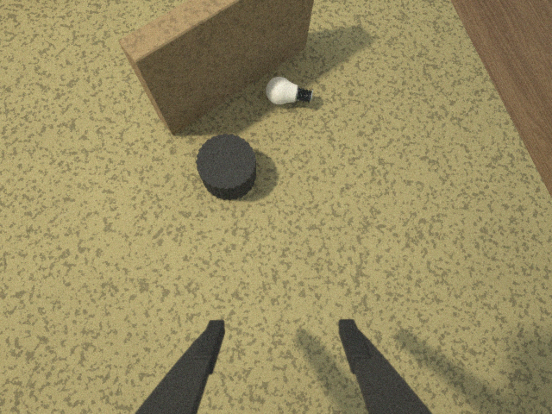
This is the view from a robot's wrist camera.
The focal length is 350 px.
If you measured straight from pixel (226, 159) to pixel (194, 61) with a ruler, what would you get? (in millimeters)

61

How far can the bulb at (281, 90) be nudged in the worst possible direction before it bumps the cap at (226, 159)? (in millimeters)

43

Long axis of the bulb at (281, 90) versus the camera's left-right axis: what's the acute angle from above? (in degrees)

10

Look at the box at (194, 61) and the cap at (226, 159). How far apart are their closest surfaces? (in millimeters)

30

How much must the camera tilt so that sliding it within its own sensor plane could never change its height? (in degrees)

16

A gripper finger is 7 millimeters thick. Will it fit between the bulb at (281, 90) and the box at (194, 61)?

Yes

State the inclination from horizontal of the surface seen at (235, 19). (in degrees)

90

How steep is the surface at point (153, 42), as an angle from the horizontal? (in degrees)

0

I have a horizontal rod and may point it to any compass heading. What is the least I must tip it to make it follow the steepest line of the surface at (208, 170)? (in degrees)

0

